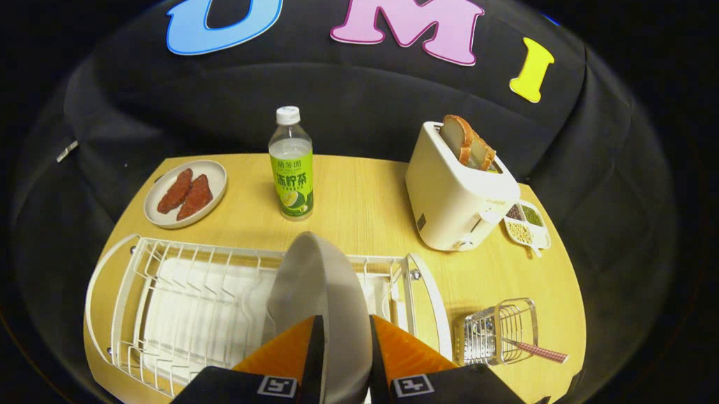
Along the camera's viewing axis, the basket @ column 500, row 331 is 19 cm out.
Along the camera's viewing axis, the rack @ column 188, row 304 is 23 cm out.
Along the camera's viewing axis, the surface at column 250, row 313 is 24 cm out.
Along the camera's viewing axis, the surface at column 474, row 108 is 53 cm out.
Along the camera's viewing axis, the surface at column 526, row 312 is 29 cm out.
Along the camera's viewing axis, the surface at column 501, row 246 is 40 cm out.
